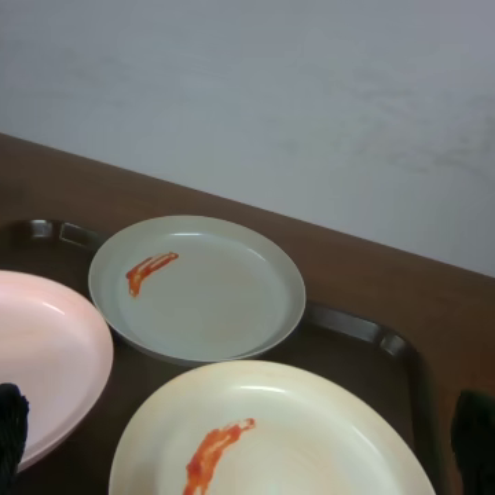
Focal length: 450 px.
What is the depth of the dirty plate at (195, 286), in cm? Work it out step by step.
True span ≈ 18.8 cm
Edges: (90, 290), (304, 290)
Span in the image = 304 − 90 = 214 px
Distance = focal length × true span / span in the image = 450 × 18.8 / 214 = 39.5 cm
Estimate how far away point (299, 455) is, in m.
0.289
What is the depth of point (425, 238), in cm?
60.2
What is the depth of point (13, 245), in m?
0.432
